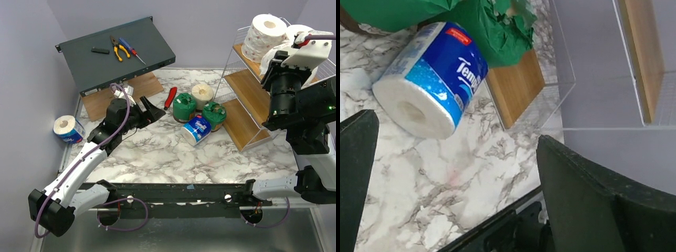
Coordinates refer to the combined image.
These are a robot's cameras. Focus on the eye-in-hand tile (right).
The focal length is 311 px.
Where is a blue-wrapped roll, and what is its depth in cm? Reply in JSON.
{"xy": [433, 80], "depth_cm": 34.1}
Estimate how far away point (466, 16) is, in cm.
39.5
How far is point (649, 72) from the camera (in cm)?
46.2
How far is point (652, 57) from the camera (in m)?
0.493
